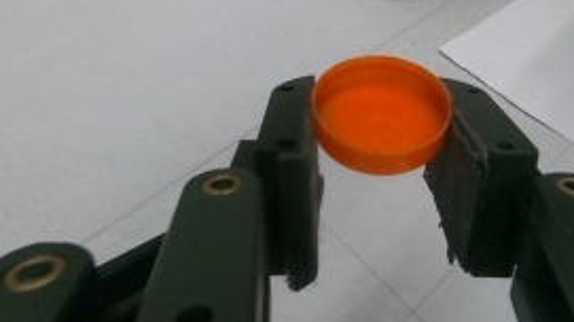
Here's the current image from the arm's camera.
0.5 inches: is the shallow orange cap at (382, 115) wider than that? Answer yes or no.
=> Yes
